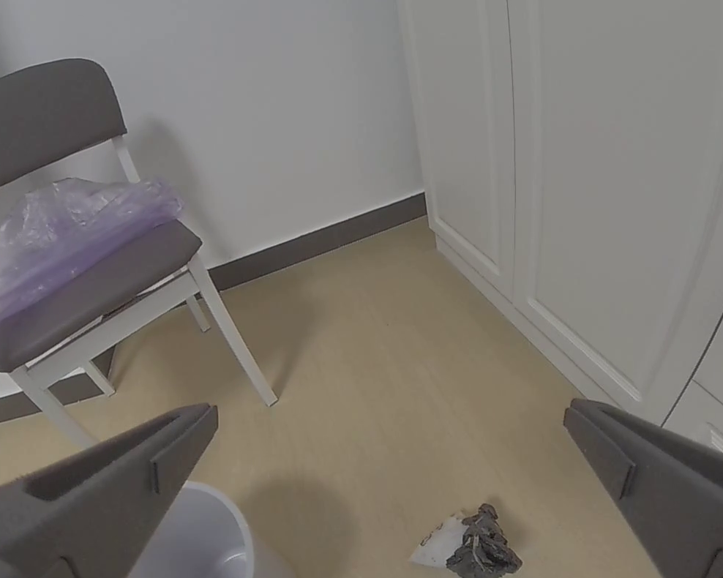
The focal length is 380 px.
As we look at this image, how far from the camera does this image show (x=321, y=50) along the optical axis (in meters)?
0.908

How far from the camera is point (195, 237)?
60.0cm

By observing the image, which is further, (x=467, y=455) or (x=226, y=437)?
(x=226, y=437)

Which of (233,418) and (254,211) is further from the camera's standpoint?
(254,211)

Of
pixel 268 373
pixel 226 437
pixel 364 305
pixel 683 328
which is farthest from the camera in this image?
pixel 364 305

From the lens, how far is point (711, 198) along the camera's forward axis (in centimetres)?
28.9

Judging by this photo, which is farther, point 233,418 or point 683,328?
point 233,418

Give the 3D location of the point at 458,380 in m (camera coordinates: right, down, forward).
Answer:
(0.206, 0.200, 0.803)

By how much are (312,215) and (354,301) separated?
32.6 centimetres

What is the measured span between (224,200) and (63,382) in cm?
68.8

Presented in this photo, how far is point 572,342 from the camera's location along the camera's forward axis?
0.636 m

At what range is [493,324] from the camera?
2.945 ft

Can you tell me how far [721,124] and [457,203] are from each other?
642mm

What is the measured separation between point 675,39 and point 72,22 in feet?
3.895

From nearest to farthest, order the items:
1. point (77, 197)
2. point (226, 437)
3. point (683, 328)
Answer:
point (683, 328) < point (77, 197) < point (226, 437)

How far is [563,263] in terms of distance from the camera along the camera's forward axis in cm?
58.5

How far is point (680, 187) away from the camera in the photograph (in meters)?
0.321

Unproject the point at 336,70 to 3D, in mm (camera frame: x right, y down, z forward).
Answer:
(-79, -611, 954)

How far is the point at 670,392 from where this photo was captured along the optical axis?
17.46 inches

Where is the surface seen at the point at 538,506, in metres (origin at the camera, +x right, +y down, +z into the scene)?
(0.289, 0.378, 0.568)

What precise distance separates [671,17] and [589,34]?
4.49 inches

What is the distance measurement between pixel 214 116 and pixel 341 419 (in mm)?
824

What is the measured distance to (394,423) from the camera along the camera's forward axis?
0.761 m
